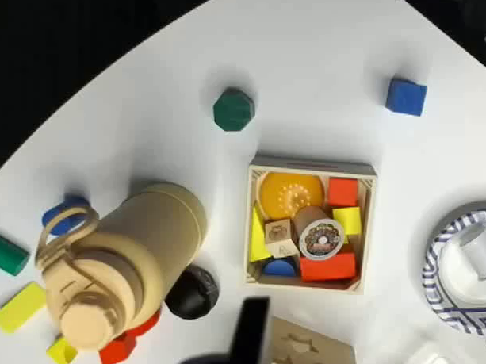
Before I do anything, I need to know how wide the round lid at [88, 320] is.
3.9 cm

